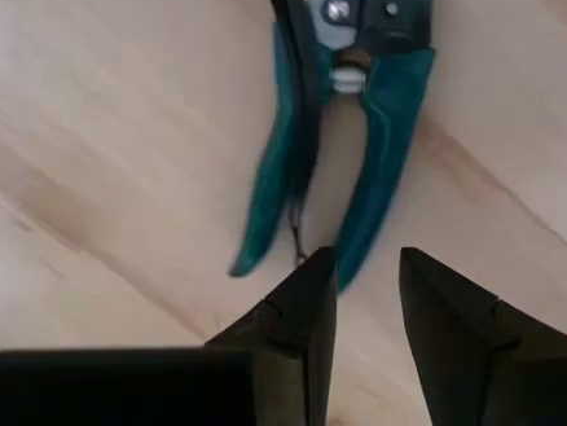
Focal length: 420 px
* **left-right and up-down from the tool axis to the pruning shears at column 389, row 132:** Right by 0.8 centimeters and up by 2.9 centimeters.
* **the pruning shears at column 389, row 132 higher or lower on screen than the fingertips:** Higher.
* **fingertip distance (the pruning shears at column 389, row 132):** 4.8 centimeters.
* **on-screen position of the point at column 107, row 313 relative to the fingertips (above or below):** Below.
